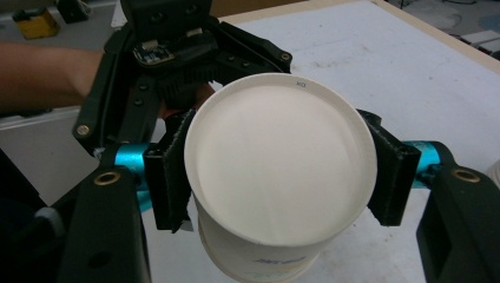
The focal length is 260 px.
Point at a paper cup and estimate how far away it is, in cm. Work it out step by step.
Pixel: (280, 156)
Opposite edges: (189, 178), (375, 178)
Apparent size = 375 - 189 = 186 px
Actual size ~ 5.8 cm
Depth = focal length * actual size / apparent size = 260 * 5.8 / 186 = 8.1 cm
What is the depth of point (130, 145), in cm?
8.5
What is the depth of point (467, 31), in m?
1.756
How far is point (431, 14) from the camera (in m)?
1.940
